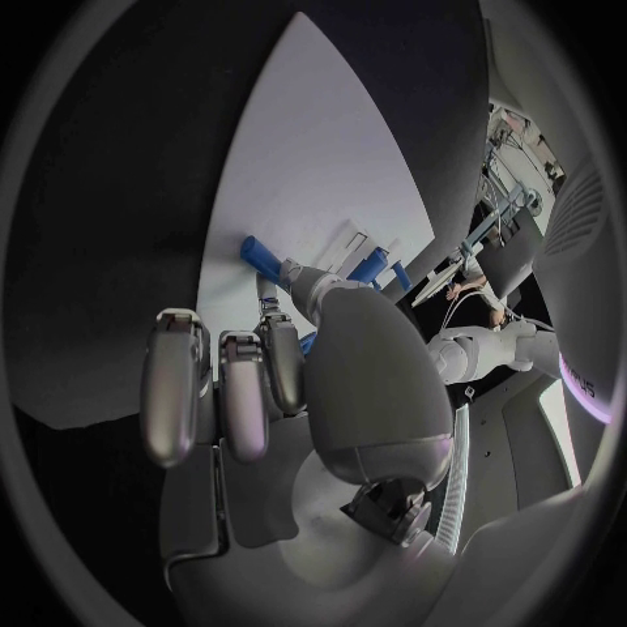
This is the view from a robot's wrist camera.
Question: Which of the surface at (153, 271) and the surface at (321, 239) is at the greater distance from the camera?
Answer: I think the surface at (321, 239).

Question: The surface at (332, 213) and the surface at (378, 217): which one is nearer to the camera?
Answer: The surface at (332, 213) is closer.

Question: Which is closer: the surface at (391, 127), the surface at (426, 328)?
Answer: Closer: the surface at (391, 127)

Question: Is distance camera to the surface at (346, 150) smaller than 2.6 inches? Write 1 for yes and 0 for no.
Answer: 0

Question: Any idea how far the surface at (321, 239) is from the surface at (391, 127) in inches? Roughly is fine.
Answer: About 4 inches, straight-line.

